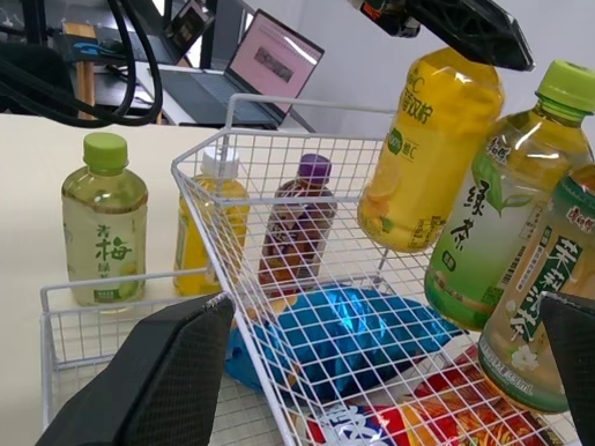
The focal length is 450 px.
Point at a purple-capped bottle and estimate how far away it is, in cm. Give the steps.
Location: (299, 227)
Endpoints: (270, 218), (327, 234)
Apparent size = √((327 − 270)² + (234 − 218)²) = 59 px
Actual size ≈ 5.7 cm
Distance from the camera = focal length × actual size ÷ apparent size = 450 × 5.7 ÷ 59 = 43.5 cm
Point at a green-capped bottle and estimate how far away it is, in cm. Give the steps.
Location: (533, 146)
Endpoints: (435, 307), (590, 70)
Apparent size = √((590 − 435)² + (307 − 70)²) = 283 px
Actual size ≈ 14.3 cm
Distance from the camera = focal length × actual size ÷ apparent size = 450 × 14.3 ÷ 283 = 22.7 cm
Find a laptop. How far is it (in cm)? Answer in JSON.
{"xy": [274, 62], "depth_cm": 118.3}
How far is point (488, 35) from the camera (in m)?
0.224
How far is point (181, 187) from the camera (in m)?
0.268
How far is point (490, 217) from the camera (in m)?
0.229
